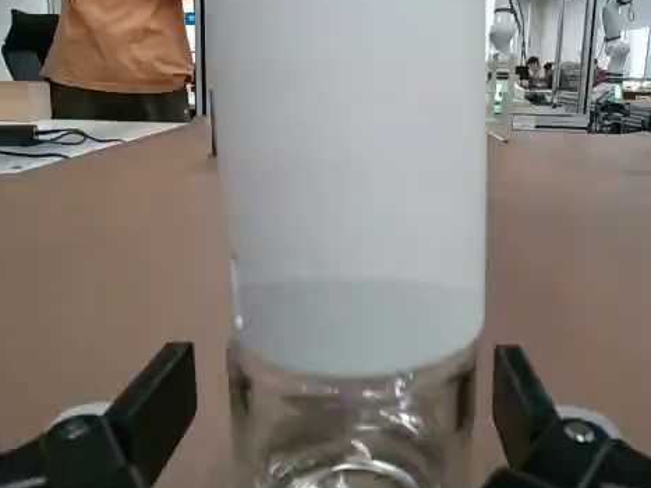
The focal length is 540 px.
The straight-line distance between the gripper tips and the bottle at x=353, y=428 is four centimetres.
